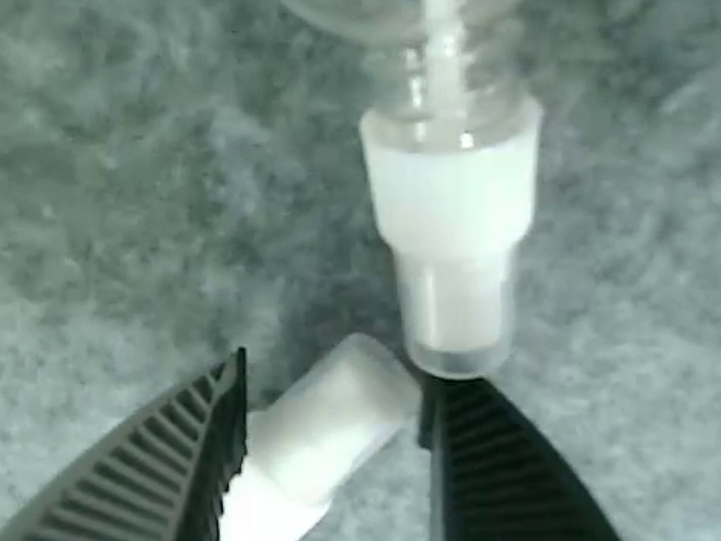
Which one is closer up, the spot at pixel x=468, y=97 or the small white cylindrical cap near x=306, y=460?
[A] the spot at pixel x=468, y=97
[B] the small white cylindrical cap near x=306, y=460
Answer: [A]
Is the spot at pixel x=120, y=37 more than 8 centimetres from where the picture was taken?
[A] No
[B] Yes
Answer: [B]
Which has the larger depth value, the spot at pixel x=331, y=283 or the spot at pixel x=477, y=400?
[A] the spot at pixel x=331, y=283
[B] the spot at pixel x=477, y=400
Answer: [A]
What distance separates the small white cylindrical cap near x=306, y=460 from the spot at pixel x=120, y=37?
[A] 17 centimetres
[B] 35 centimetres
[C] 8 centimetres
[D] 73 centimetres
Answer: [C]
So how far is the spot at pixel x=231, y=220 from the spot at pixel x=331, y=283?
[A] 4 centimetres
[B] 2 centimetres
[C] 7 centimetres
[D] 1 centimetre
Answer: [B]
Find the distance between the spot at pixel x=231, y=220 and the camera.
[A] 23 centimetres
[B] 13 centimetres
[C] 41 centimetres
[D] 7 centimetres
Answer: [B]
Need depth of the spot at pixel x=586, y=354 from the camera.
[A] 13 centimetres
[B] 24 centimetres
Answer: [A]
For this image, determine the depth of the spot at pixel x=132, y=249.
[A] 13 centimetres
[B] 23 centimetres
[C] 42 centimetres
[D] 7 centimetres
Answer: [A]
